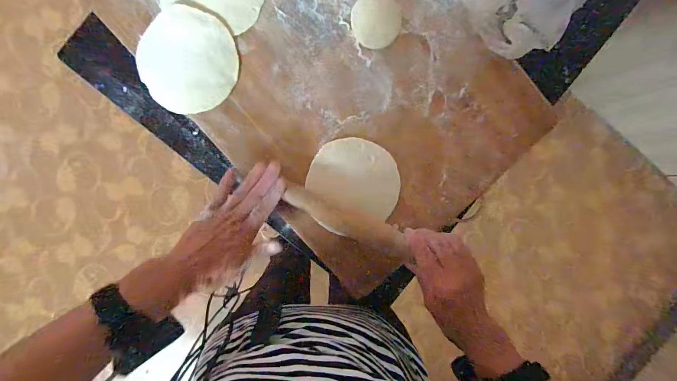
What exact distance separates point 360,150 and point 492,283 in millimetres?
245

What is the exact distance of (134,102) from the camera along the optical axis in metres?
0.460

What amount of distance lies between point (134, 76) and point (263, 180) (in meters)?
0.240

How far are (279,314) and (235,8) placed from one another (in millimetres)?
414

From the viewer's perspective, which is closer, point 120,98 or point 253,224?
point 253,224

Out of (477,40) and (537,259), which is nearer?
(537,259)

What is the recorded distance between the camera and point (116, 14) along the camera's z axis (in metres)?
0.427

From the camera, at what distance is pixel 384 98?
1.450ft

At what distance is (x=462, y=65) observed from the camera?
44.3 centimetres

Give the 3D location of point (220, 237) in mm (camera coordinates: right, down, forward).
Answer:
(-141, 56, 385)

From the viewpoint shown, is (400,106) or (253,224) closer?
(253,224)

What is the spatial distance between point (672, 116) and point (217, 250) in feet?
3.966

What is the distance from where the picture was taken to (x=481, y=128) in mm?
449

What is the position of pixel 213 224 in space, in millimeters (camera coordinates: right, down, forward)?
(-150, 41, 387)

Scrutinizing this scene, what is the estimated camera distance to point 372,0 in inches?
16.81

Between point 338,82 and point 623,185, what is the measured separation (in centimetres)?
37.5

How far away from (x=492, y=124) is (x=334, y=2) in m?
0.278

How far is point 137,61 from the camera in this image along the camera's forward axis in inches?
17.20

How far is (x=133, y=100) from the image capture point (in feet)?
1.507

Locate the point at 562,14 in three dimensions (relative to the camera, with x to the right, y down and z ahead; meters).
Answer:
(0.279, -0.219, 0.388)

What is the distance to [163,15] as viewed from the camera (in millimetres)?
432
